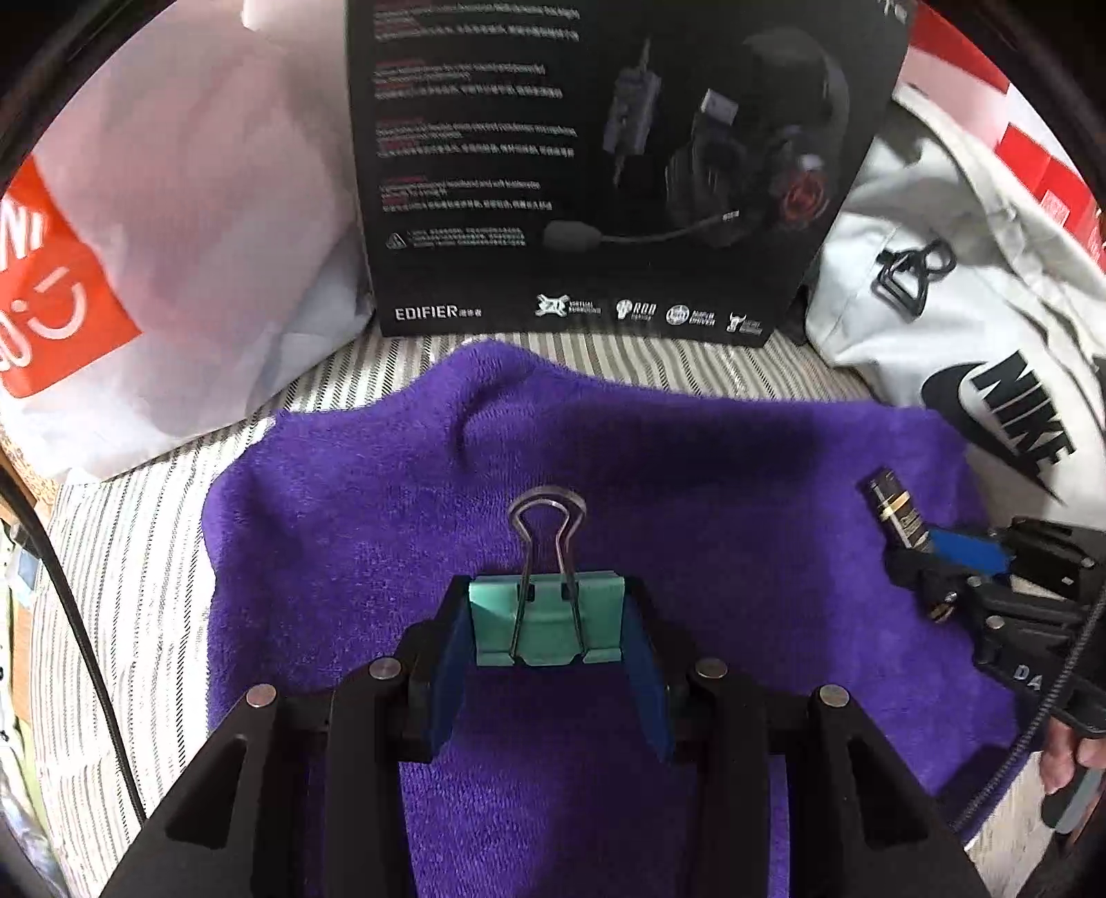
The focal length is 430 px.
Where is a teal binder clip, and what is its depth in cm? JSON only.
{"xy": [531, 619], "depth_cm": 10.7}
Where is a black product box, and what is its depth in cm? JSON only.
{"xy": [639, 166], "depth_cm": 12.4}
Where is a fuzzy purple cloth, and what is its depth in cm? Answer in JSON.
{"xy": [339, 528], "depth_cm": 11.7}
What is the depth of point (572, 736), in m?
0.11
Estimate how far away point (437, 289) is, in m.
0.17
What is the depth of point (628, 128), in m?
0.11
